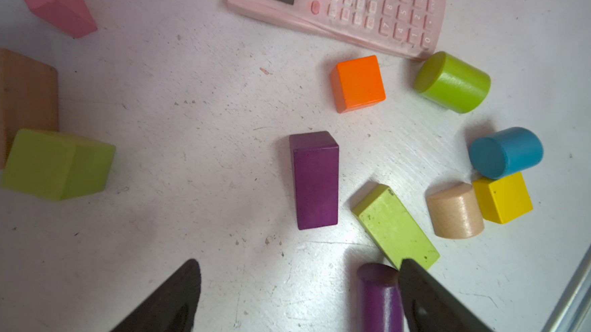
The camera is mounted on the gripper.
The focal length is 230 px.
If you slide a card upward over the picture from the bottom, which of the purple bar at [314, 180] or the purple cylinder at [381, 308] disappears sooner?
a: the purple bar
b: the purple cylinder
b
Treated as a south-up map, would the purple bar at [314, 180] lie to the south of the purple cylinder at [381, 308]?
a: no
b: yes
b
